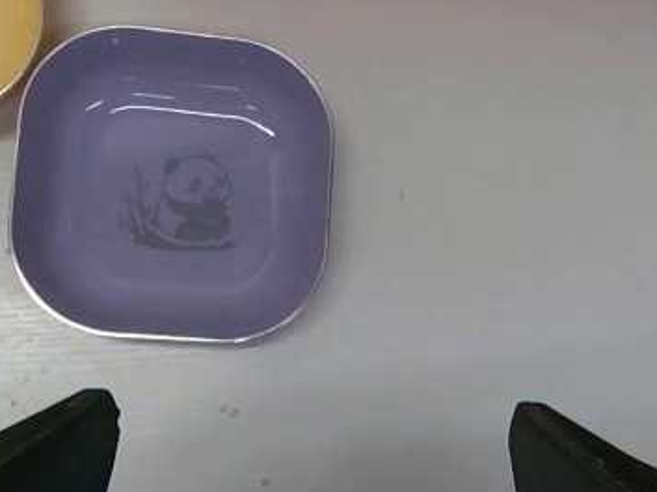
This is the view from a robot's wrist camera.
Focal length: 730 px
### Which way sideways should the lavender plate at (172, 196) move so that it sits halfway across the photo horizontally?
Right

### I need to know whether the lavender plate at (172, 196) is narrow enough for fingers that open to 10 inches. Is it? Yes or no?
Yes

